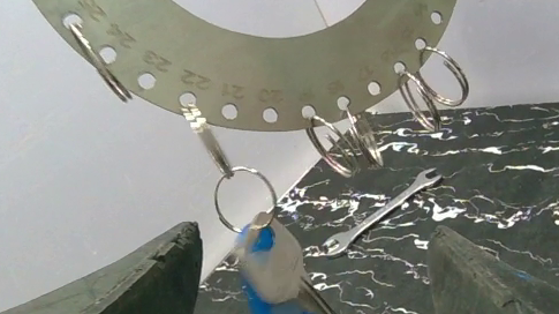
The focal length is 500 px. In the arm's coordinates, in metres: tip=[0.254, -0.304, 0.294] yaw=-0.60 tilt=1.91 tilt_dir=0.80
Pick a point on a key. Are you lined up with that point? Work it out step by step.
Key: pixel (271, 263)
Spot straight below the gripper: (313, 232)
Offset right in the image ~ -0.012 m
Offset up in the image ~ -0.012 m
Image right, in the arm's axes = (cos(yaw), sin(yaw)) = (cos(-0.60), sin(-0.60)) = (0.825, -0.565)
Image up, in the arm's axes = (-sin(yaw), cos(yaw)) = (0.565, 0.825)
Move = offset right * image right + offset up * image up = -0.012 * (0.825, -0.565) + (-0.012) * (0.565, 0.825) = (-0.017, -0.003) m
Target = tip + move = (0.254, -0.304) + (-0.017, -0.003) = (0.237, -0.307) m
Distance to move = sqrt((-0.017)**2 + (-0.003)**2) = 0.017 m
Lined up (within 0.02 m)? 0.017 < 0.02, so yes
